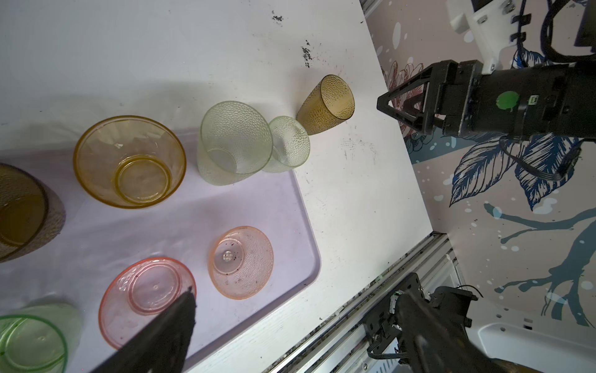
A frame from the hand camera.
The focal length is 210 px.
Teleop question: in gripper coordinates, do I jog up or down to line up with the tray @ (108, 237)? In the end effector's frame, the vertical direction toward the tray @ (108, 237) is down.
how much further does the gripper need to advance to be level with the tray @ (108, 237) Around 13.0 cm to go.
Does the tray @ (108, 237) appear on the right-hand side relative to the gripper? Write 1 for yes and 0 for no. 0
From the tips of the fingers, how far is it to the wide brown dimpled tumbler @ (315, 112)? About 30.8 cm from the wide brown dimpled tumbler @ (315, 112).
